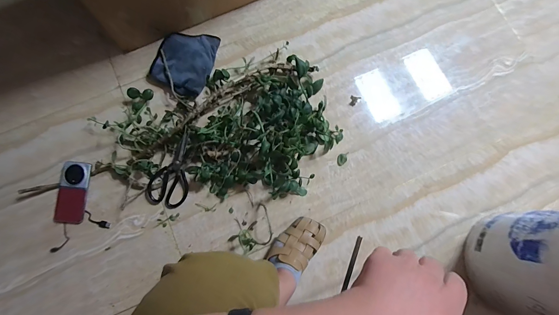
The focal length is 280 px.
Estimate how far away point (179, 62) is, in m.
0.822
